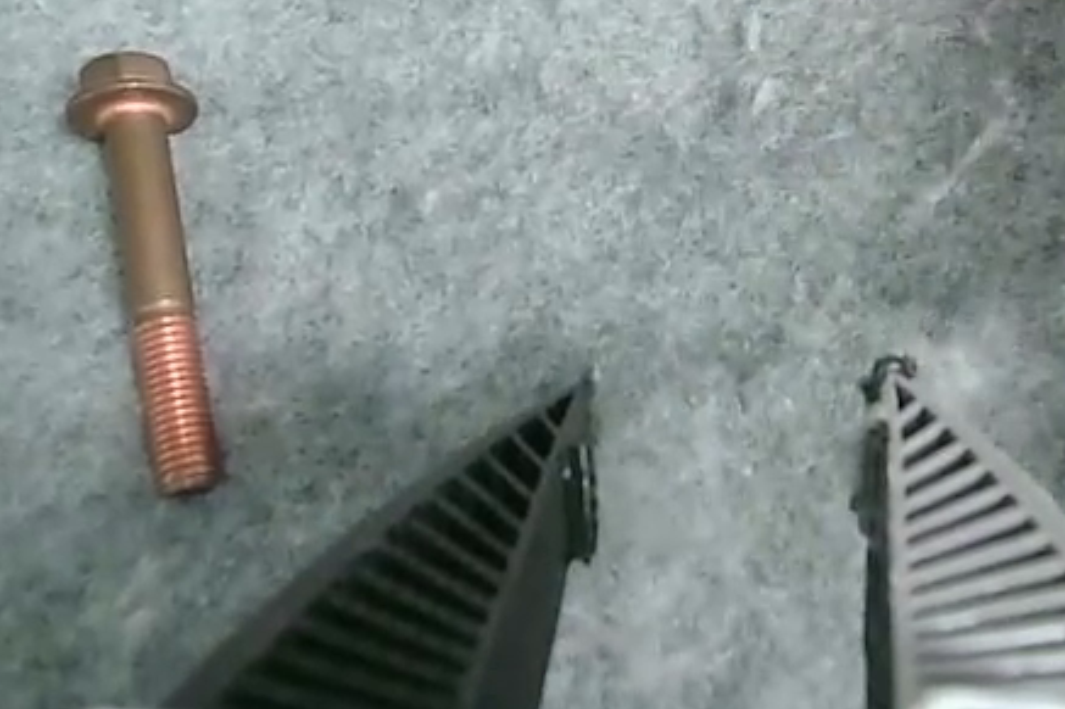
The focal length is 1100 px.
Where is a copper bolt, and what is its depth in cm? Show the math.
Position in the image: (130, 105)
Edge pixels: (118, 54), (219, 476)
Size in pixels = √((219 - 118)² + (476 - 54)²) = 434 px
Actual size ≈ 7.3 cm
Distance from the camera = focal length · actual size / size in pixels = 1100 · 7.3 / 434 = 18.5 cm
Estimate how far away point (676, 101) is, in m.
0.20
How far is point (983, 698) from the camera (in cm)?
8.3
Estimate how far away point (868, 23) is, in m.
0.20
